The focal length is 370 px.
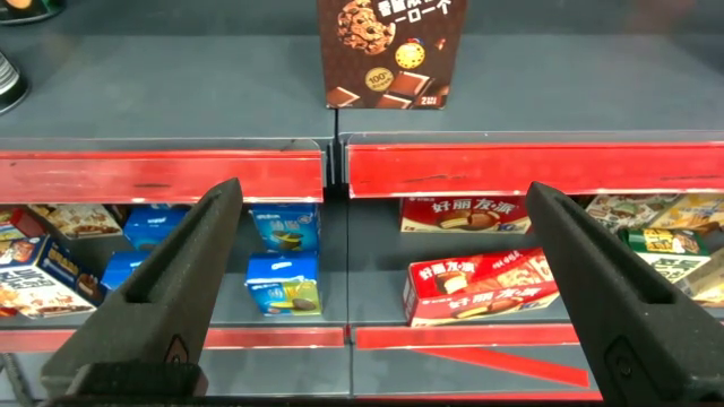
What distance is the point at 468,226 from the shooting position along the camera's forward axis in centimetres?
70.7

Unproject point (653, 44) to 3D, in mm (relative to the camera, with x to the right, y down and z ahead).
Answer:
(291, -157, 363)

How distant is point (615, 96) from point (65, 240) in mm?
832

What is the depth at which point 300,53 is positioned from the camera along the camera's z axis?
0.340m

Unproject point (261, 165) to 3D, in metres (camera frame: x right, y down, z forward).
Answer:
(-0.074, -0.028, 0.277)

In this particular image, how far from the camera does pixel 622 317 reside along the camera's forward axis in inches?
3.03

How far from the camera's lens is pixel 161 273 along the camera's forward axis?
0.083 metres

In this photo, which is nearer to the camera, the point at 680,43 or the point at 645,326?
the point at 645,326

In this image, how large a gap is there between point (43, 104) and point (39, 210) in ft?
1.384

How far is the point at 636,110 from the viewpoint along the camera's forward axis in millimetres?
307

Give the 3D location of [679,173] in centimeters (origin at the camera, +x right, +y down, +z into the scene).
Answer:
(26.7, -2.4, 30.6)

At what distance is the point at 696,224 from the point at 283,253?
0.695 metres

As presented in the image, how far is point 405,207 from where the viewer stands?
65.6 cm

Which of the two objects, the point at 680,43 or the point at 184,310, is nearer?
the point at 184,310

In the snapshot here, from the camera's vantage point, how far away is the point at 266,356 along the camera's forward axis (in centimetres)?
73.1

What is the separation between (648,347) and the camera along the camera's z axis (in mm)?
70

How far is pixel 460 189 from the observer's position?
314mm

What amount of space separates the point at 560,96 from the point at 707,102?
12.3 cm

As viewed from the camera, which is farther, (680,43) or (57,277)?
(57,277)

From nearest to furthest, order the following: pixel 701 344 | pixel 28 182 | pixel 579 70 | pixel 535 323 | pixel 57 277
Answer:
pixel 701 344 → pixel 28 182 → pixel 579 70 → pixel 57 277 → pixel 535 323

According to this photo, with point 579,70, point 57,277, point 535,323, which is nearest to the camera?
point 579,70

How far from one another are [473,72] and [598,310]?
0.289m

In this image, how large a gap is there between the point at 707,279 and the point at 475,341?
1.217ft
